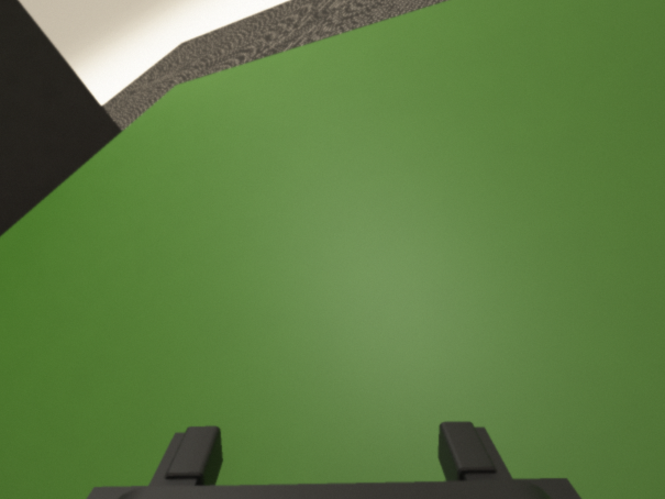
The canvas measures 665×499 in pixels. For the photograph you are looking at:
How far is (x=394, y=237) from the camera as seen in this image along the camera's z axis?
1.032 feet

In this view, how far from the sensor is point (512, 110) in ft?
1.199

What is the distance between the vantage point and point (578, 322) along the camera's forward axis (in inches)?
8.48

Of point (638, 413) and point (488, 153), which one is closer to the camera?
point (638, 413)

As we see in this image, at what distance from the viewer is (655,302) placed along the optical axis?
0.207m

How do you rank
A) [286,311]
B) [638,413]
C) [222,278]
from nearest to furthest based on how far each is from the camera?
[638,413] < [286,311] < [222,278]

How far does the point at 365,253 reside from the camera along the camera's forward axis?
316 mm

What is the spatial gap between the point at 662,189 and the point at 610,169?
0.032m

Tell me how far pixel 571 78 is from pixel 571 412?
276mm

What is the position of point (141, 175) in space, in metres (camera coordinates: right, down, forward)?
(-0.257, -0.099, 0.635)

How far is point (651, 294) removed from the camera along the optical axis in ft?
0.692

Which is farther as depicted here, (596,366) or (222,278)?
(222,278)

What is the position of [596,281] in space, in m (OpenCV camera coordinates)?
(0.126, 0.016, 0.227)

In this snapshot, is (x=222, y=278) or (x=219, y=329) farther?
(x=222, y=278)

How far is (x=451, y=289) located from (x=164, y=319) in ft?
0.722

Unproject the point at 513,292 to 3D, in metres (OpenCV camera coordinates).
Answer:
(0.093, 0.022, 0.242)

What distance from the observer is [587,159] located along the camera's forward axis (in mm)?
291

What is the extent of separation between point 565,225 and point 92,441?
12.22 inches

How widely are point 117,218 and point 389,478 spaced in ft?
1.553

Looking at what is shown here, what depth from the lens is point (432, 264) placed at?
282 mm

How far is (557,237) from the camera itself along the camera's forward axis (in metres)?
0.256

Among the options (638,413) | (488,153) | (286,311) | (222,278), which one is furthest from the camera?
(222,278)

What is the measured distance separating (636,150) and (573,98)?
0.082 metres
